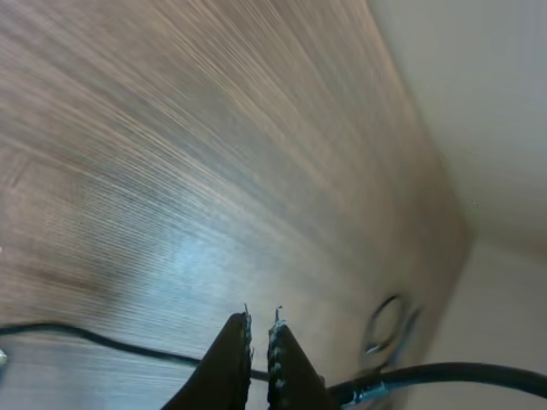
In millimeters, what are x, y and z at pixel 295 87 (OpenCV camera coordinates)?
(20, -105, 330)

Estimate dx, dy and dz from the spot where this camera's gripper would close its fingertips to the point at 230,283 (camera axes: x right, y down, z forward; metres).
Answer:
(-0.035, 0.037, 0.238)

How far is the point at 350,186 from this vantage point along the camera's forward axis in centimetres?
43.6

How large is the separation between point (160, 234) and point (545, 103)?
1.359ft

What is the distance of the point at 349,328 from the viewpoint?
0.529 m

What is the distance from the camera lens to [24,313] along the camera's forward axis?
0.702ft

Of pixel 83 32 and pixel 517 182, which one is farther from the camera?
pixel 517 182

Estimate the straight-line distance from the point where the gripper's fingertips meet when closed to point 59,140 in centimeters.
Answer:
17.6

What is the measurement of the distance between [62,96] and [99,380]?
19.8cm

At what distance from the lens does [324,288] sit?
452mm

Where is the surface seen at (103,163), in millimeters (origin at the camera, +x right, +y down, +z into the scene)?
(-106, -26, 226)

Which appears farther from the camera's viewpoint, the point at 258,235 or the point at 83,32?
the point at 258,235

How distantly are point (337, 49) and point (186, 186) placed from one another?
8.03 inches

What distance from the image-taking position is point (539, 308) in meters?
0.784

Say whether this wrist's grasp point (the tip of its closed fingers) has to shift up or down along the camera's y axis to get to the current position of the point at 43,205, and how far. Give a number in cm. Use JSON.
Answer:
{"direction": "up", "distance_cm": 3.4}

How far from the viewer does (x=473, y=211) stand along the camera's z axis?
0.749 meters

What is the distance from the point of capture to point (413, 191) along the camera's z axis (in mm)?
567

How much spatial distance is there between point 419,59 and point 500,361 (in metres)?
0.682

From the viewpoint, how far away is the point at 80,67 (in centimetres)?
20.4

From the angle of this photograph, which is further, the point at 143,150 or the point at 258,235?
the point at 258,235

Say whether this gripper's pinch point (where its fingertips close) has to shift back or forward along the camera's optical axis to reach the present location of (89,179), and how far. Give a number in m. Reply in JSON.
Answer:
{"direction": "forward", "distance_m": 0.127}

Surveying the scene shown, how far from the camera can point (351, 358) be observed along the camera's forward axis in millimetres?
561

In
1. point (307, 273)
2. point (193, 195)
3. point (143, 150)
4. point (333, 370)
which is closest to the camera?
point (143, 150)

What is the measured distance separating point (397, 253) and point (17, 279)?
505mm

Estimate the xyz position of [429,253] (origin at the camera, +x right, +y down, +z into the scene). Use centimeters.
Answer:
(28.5, 8.9, 68.5)

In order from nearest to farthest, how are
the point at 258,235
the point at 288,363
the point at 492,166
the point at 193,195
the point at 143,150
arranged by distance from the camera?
the point at 288,363
the point at 143,150
the point at 193,195
the point at 258,235
the point at 492,166

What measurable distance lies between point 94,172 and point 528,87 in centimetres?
42.2
